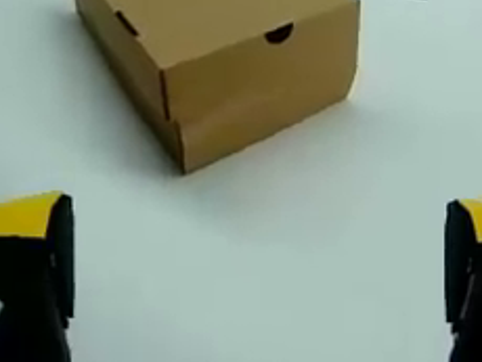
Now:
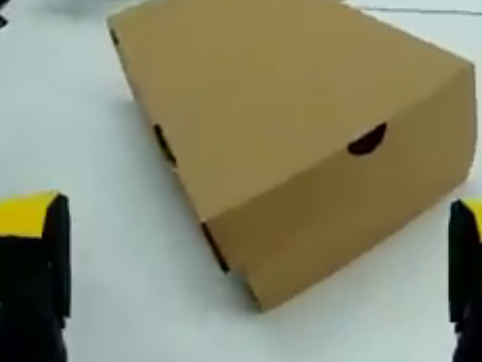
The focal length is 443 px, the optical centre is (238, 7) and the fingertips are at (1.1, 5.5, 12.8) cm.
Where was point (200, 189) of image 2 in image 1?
[157, 48]
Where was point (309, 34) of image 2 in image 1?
out of view
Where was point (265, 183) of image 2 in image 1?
[206, 47]
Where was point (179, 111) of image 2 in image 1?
[135, 2]
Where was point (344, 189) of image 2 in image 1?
[260, 72]
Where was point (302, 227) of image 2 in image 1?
[226, 94]
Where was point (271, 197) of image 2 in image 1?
[210, 59]
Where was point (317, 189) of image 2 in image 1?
[241, 65]
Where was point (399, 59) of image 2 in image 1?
out of view
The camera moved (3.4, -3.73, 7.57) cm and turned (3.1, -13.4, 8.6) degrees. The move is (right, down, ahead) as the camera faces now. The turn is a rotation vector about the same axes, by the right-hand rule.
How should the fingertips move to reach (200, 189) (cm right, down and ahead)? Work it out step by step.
Same point in image 1: (157, 48)
Lens distortion: too large to triangulate
Depth by eye ≈ 17.9 cm
Right of the camera ≈ -1.7 cm
Down from the camera ≈ 7.9 cm
Offset = (right, down, depth) − fingertips = (-1.7, 7.9, 17.9) − (1.1, 5.5, 12.8) = (-2.8, 2.4, 5.1) cm
Between the fingers? no
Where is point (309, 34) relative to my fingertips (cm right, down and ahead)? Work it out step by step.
Same point in image 1: out of view, so can't triangulate
Depth by eye ≈ 28.2 cm
Right of the camera = (x − centre x) × depth ÷ focal length = (309 − 238) × 28.2 ÷ 443 = 4.5 cm
Down from the camera = (y − centre y) × depth ÷ focal length = (34 − 7) × 28.2 ÷ 443 = 1.7 cm
Offset = (right, down, depth) − fingertips = (4.5, 1.7, 28.2) − (1.1, 5.5, 12.8) = (3.4, -3.8, 15.4) cm
Between the fingers? no
